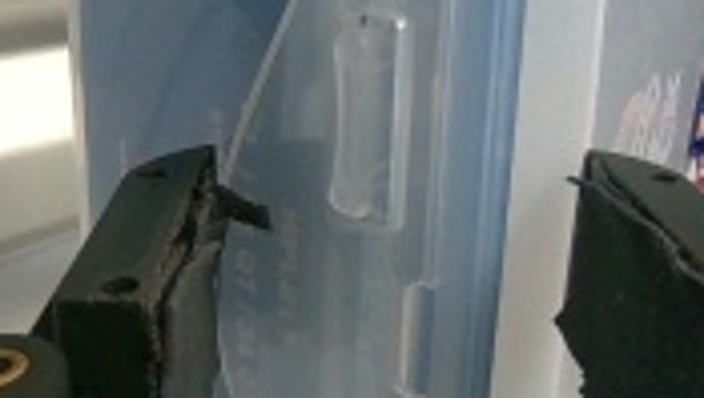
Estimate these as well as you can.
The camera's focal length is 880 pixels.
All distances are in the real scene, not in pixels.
Based on this photo, what's the distance between point 500,58 and point 629,243? -> 2.4 cm
What's the camera's distance to point 150,347? -> 7.6 cm
Depth of point 629,243 from the viewer? -> 9.4 cm
distance from camera to point 331,271? -> 10.6 cm
As seen in the photo, which lies farther from the camera: point 94,134 or point 500,58? -> point 94,134
